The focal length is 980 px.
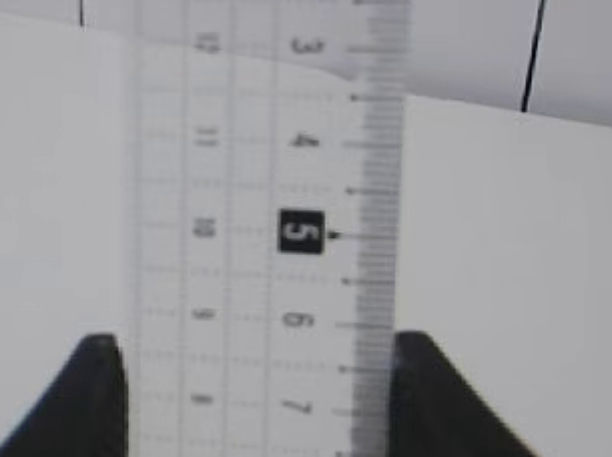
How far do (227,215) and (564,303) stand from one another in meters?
0.420

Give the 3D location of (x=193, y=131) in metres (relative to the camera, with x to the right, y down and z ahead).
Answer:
(-0.013, -0.011, 0.110)

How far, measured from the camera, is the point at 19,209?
560 mm

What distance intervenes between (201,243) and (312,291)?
1.4cm

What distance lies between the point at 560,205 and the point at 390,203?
20.33 inches

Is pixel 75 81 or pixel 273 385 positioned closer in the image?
pixel 273 385

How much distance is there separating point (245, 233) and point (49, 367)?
34.3cm

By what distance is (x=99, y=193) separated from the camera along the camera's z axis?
58.4 centimetres

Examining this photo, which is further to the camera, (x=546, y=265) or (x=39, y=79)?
(x=39, y=79)

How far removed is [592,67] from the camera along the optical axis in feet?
2.390

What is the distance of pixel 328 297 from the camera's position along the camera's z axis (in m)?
0.112

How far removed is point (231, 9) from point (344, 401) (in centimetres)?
4.6

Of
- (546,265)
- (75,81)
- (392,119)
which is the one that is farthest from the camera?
(75,81)

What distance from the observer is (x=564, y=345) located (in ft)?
1.553

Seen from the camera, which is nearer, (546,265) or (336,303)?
(336,303)

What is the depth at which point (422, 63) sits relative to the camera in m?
0.775

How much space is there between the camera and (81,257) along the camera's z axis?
517 mm

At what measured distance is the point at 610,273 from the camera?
53.7 cm

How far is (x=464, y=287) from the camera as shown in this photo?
1.686 ft

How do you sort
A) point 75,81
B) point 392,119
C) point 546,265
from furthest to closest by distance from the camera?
point 75,81 → point 546,265 → point 392,119

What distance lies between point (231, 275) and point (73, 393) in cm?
2.3

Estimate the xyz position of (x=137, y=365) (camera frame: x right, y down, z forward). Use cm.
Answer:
(-2.0, 1.6, 11.7)

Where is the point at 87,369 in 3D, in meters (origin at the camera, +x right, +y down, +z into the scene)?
(-0.023, 0.015, 0.106)
